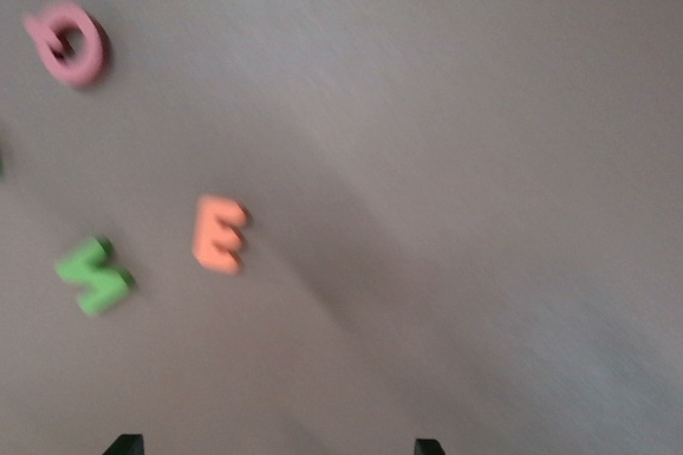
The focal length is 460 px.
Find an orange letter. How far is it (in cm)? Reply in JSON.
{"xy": [219, 240], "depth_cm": 21.7}
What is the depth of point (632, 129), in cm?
18.2
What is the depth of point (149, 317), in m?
0.242
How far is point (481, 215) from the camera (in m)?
0.200
